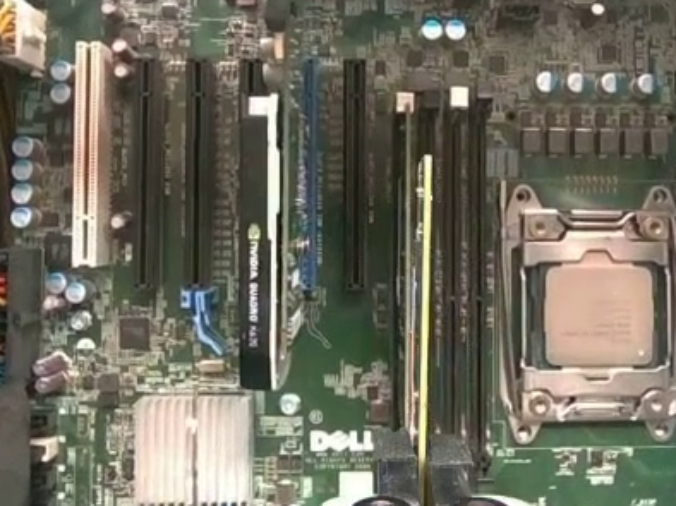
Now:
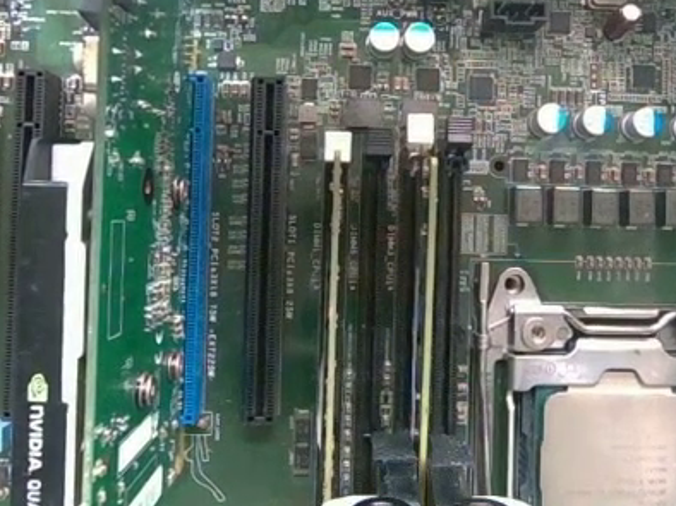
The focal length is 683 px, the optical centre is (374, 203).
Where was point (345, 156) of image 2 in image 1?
[411, 108]
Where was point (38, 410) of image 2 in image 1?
[254, 244]
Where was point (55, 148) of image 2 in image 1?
[251, 99]
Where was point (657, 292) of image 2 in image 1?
[622, 200]
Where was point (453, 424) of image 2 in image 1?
[484, 292]
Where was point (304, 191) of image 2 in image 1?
[379, 136]
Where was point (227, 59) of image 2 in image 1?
[324, 48]
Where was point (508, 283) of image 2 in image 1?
[519, 195]
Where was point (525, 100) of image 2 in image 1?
[528, 71]
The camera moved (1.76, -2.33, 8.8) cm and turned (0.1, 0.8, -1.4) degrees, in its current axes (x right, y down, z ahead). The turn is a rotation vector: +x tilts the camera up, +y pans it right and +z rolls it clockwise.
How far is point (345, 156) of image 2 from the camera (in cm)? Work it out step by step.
In image 1: (411, 108)
Lens distortion: small
With the camera's turn undone = (411, 108) rotated by (-0.1, -0.8, 1.4) degrees = (404, 110)
Shift in x = 404 - 345 = 59 px
Pixels from centre = 404 - 374 = 30 px
Depth = (focal length * move right - pixels from centre * move ahead) / shift = (683 * 1.76 - 30 * 8.8) / 59 = (1202.08 - 264) / 59 = 938.08 / 59 = 15.9 cm
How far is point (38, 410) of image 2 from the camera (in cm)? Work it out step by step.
In image 1: (254, 244)
Lens distortion: small
With the camera's turn undone = (254, 244) rotated by (-0.1, -0.8, 1.4) degrees = (243, 242)
Shift in x = 243 - 38 = 205 px
Pixels from centre = 243 - 374 = -131 px
Depth = (focal length * move right - pixels from centre * move ahead) / shift = (683 * 1.76 - (-131) * 8.8) / 205 = (1202.08 - (-1152.8)) / 205 = 2354.88 / 205 = 11.5 cm
